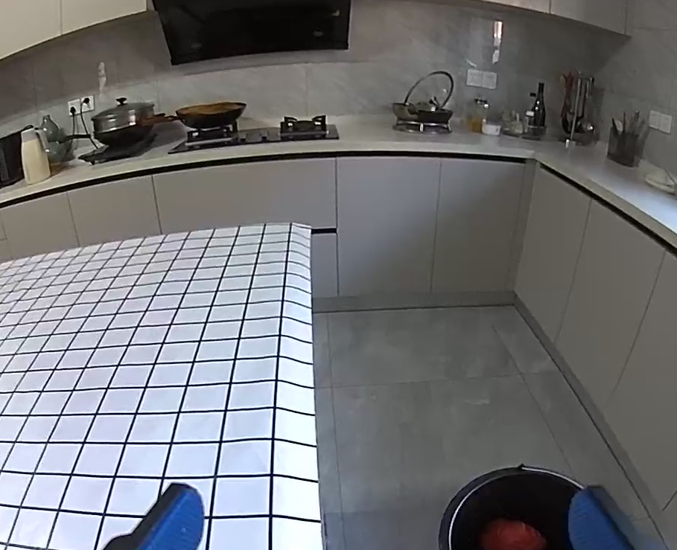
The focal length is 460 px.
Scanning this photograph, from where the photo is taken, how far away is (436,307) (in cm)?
219.1

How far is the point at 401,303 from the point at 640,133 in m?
1.463

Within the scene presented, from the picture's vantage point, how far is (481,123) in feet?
7.017

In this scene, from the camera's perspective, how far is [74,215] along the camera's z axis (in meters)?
1.824

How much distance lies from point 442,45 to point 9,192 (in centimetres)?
221.3

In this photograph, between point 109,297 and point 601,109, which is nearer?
point 109,297

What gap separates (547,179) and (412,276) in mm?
760

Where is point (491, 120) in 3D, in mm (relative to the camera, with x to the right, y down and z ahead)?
(775, -842, 2227)

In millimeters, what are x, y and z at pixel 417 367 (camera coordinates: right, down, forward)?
(316, 368, 1785)

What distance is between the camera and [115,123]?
74.57 inches

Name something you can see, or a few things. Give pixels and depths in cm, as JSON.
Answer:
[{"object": "big table", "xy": [46, 374], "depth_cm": 44.9}, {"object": "pan", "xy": [211, 114], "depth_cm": 191.1}, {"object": "pot", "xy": [124, 121], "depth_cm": 190.3}]

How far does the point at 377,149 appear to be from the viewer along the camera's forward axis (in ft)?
5.969

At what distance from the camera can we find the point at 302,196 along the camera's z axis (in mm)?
1887

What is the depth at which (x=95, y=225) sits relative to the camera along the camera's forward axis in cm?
185.4

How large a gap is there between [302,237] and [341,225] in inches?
47.43

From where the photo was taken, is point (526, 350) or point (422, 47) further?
point (422, 47)

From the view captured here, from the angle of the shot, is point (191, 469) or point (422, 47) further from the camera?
point (422, 47)

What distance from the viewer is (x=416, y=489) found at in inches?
49.34
